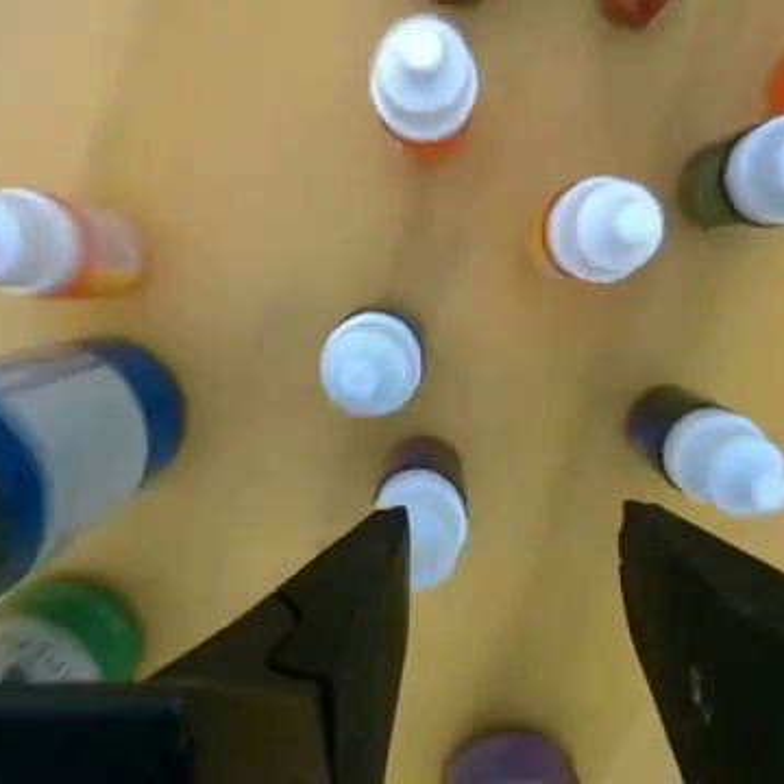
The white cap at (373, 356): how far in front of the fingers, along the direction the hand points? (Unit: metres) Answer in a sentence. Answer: The axial distance from the jaws to the white cap at (373, 356) is 0.011 m.
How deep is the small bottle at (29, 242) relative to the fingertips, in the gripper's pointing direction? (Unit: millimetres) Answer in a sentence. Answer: The approach-axis offset between the TCP and the small bottle at (29, 242) is 14 mm.
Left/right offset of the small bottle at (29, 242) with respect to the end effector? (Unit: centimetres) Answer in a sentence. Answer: The sideways correction needed to align the end effector with the small bottle at (29, 242) is 7.5 cm to the left.
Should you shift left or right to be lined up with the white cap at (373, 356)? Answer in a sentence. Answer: Measured against the claw, the white cap at (373, 356) lies left.
